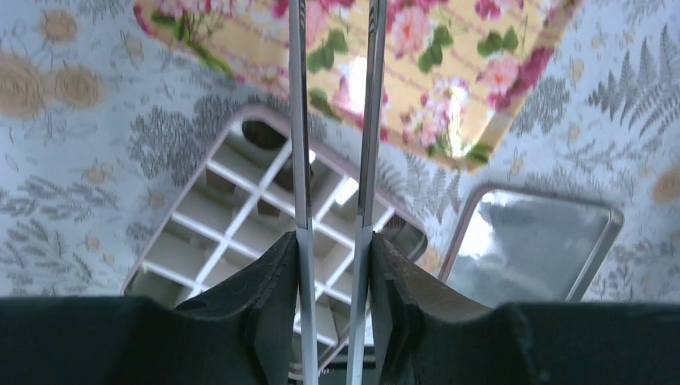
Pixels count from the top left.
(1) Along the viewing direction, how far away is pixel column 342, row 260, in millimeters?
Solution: 281
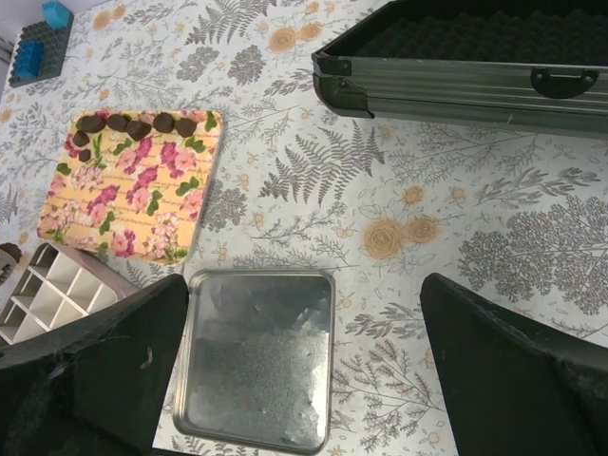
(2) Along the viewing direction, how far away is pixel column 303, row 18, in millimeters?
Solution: 555
